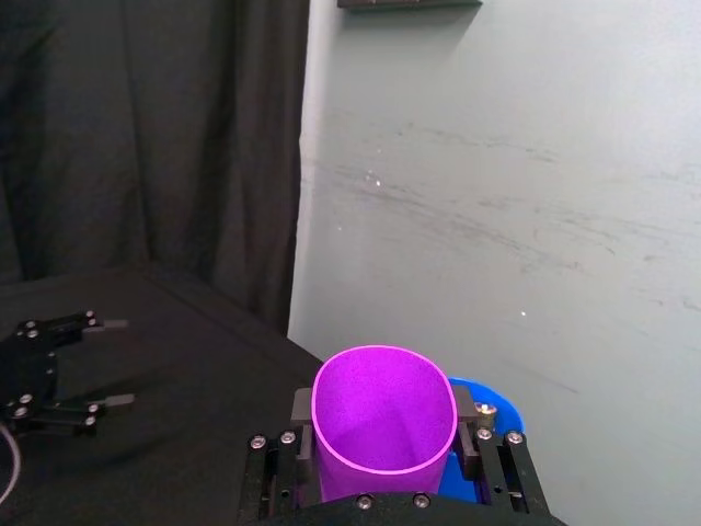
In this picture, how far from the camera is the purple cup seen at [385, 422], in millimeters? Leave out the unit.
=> 171
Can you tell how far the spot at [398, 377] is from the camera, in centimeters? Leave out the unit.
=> 16.6
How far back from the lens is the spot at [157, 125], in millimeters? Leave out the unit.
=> 734
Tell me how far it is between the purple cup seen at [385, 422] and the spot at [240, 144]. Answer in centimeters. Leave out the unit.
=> 76.5
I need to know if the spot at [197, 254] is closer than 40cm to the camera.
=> no
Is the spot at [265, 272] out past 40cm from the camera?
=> yes
